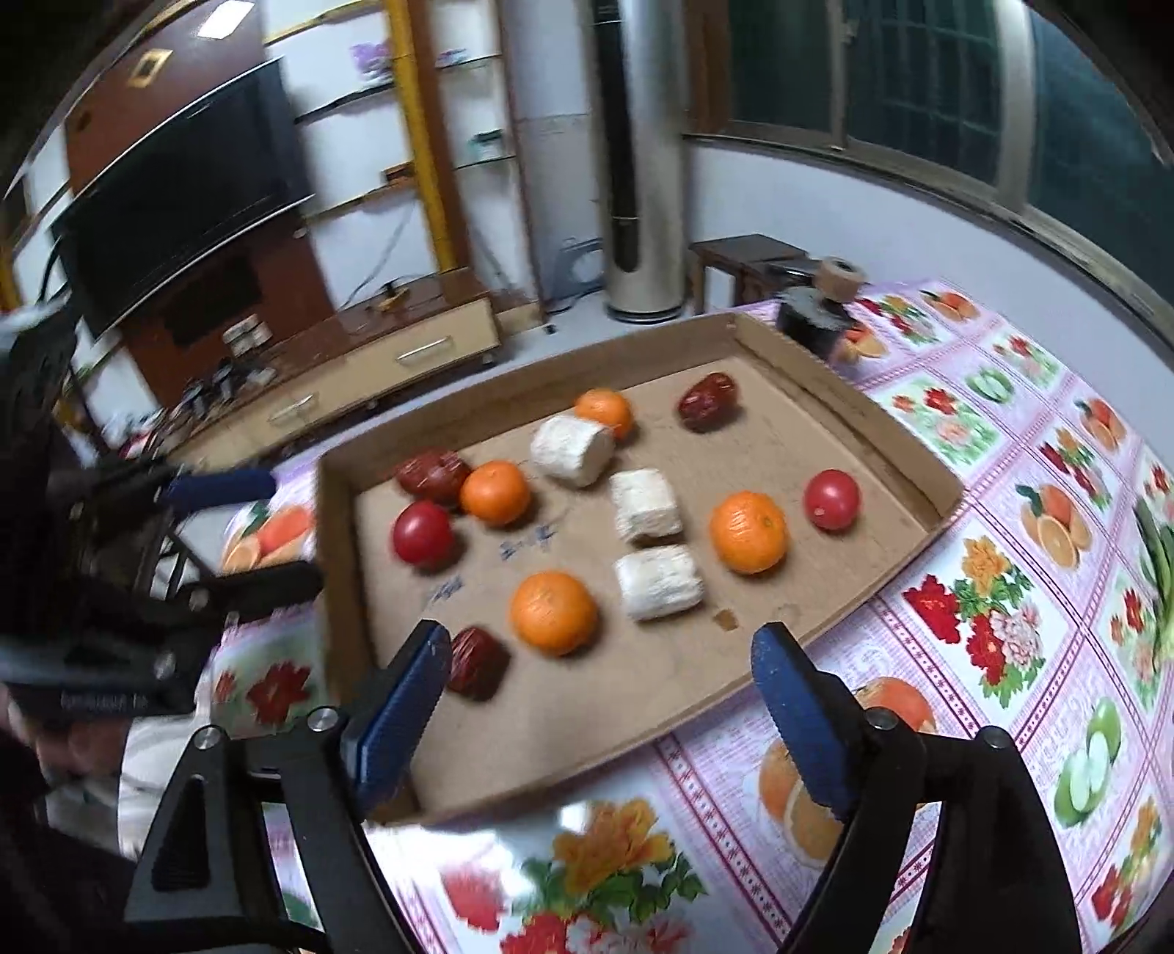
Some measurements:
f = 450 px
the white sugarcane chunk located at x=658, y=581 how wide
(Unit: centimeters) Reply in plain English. Just about 3.2 centimetres.
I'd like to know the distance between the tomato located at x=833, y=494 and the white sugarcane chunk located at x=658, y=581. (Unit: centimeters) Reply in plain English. Looks like 10.0 centimetres.
